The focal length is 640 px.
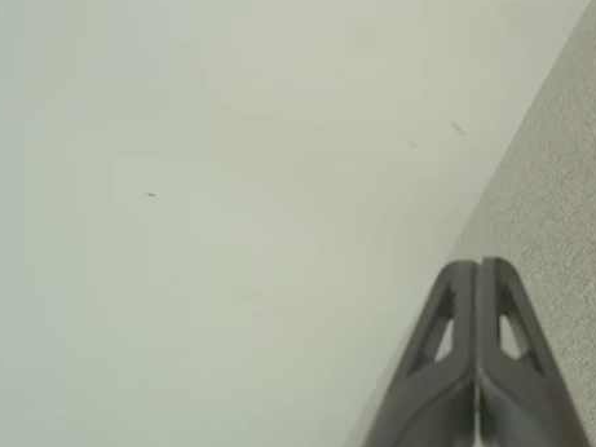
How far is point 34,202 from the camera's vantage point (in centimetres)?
63.9

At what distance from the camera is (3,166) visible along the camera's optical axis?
0.626 meters

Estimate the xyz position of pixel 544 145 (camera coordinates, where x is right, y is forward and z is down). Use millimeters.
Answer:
(159, 400, -54)

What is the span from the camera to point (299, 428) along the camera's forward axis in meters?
0.761

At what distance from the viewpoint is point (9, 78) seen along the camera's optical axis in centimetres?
58.6

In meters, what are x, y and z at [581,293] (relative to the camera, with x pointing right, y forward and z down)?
(0.131, 0.279, 0.033)

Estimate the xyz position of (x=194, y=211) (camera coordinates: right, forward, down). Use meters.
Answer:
(-0.088, 0.634, -0.011)

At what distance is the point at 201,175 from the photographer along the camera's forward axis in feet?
2.021

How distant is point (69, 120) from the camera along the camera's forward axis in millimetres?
598

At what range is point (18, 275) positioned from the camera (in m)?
0.675

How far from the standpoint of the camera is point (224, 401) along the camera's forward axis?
0.737 meters

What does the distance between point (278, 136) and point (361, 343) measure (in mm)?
251

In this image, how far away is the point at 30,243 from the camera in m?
0.659
